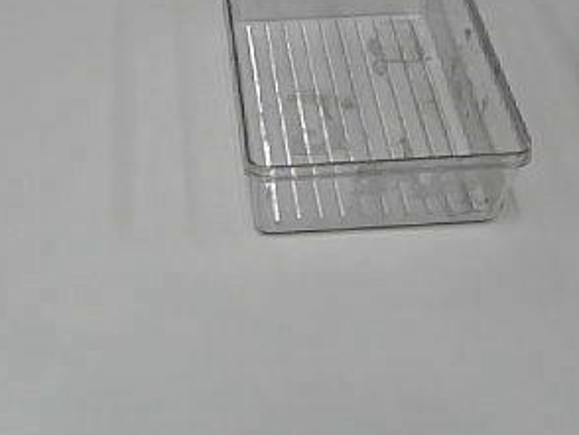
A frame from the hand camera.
- closer to viewer the spot at pixel (227, 2) vs the spot at pixel (337, 428): the spot at pixel (337, 428)
- camera-to-spot at pixel (188, 298) distance: 45.0 centimeters
- the spot at pixel (125, 343) camera distance: 43.0 centimeters
